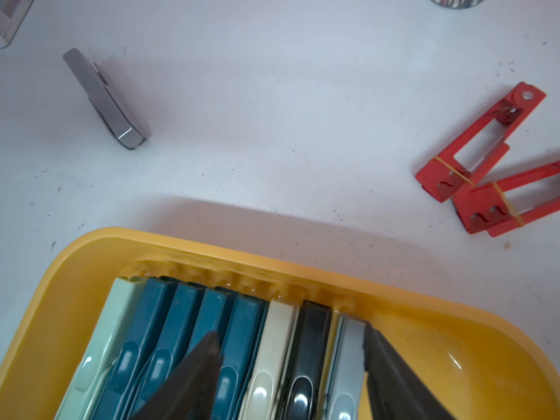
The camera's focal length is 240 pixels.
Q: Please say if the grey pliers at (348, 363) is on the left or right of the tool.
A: Right
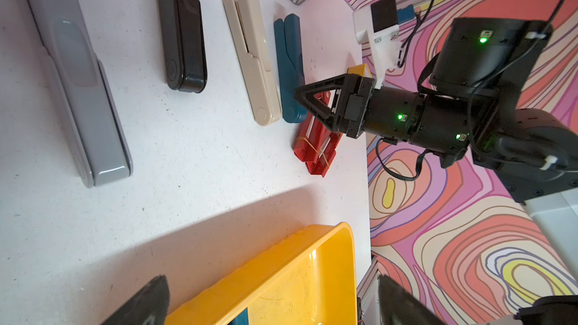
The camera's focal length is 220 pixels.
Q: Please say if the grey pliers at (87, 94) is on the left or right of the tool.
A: Left
